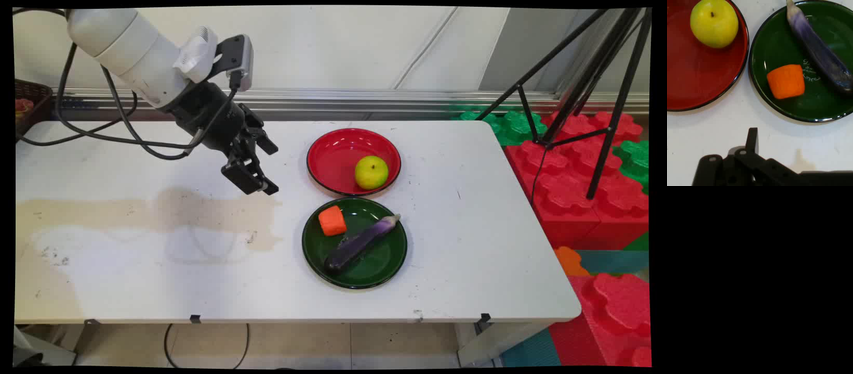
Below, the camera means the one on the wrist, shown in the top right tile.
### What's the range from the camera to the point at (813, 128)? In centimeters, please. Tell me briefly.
About 41.1 cm from the camera.

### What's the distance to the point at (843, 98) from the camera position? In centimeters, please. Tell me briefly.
It's about 40.6 cm away.

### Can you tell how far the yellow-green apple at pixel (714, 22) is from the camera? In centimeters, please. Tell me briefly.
It's about 39.9 cm away.

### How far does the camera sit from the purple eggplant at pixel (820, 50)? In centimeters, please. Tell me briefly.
40.3 cm or so.

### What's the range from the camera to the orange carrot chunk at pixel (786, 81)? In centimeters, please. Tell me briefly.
About 37.7 cm from the camera.

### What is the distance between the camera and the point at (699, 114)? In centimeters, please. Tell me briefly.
Close to 43.7 cm.

